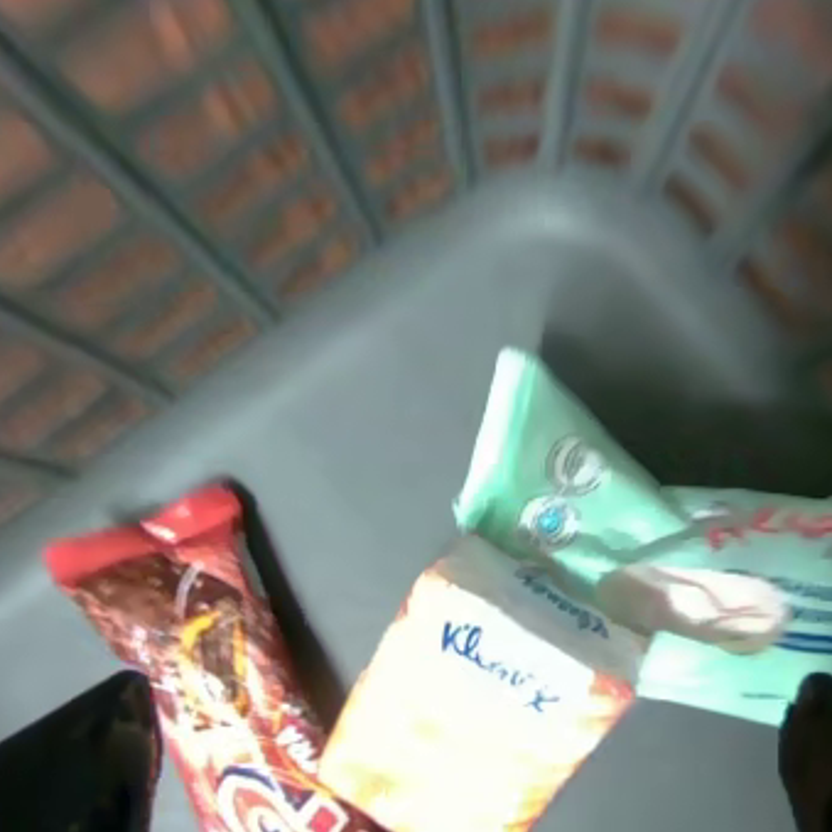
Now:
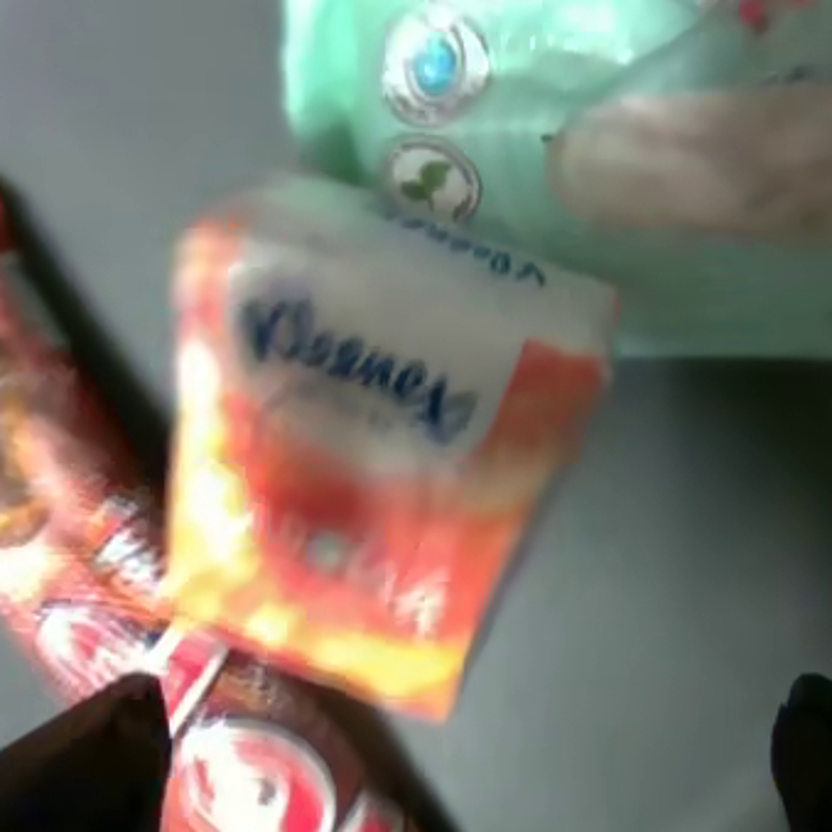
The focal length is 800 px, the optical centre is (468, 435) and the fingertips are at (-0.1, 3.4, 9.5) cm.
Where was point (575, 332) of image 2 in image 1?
[622, 671]
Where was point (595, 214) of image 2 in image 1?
[624, 614]
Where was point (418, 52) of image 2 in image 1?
[541, 512]
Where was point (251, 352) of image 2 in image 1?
[440, 646]
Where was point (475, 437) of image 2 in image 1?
[553, 724]
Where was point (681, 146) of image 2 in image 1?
[669, 591]
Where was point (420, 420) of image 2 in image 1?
[527, 704]
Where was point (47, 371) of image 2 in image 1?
[258, 614]
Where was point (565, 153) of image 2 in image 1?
[610, 582]
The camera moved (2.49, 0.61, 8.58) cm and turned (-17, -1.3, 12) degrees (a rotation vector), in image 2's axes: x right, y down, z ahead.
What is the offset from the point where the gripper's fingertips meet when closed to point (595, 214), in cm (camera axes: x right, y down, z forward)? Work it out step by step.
Match in image 1: (624, 614)
Lens distortion: small
Corrected for the turn = (624, 614) rotated by (17, 1.3, -12) degrees = (649, 338)
Parallax in y = 338 - 214 = 124 px
Pixels from centre = 338 - 435 = -97 px
Depth = (focal length * move down - pixels from centre * move ahead) / parallax = (800 * 0.61 - (-97) * 8.58) / 124 = (488 - (-832.26)) / 124 = 1320.26 / 124 = 10.6 cm
Right of the camera = (x - centre x) * depth / focal length = (595 - 468) * 10.6 / 800 = 1.7 cm
Down from the camera = (y - centre y) * depth / focal length = (214 - 435) * 10.6 / 800 = -2.9 cm
From the fingertips = (right, down, depth) - fingertips = (1.7, -2.9, 10.6) - (-0.1, 3.4, 9.5) = (1.8, -6.3, 1.1) cm
Between the fingers? no
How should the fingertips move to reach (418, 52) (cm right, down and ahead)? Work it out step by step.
Match in image 1: (541, 512)
Lens distortion: small
Corrected for the turn = (541, 512) rotated by (17, 1.3, -12) degrees = (550, 254)
Parallax in y = 254 - 52 = 202 px
Pixels from centre = 254 - 435 = -181 px
Depth = (focal length * move down - pixels from centre * move ahead) / parallax = (800 * 0.61 - (-181) * 8.58) / 202 = (488 - (-1552.98)) / 202 = 2040.98 / 202 = 10.1 cm
Right of the camera = (x - centre x) * depth / focal length = (418 - 468) * 10.1 / 800 = -0.6 cm
Down from the camera = (y - centre y) * depth / focal length = (52 - 435) * 10.1 / 800 = -4.8 cm
From the fingertips = (right, down, depth) - fingertips = (-0.6, -4.8, 10.1) - (-0.1, 3.4, 9.5) = (-0.5, -8.2, 0.6) cm
Between the fingers? no
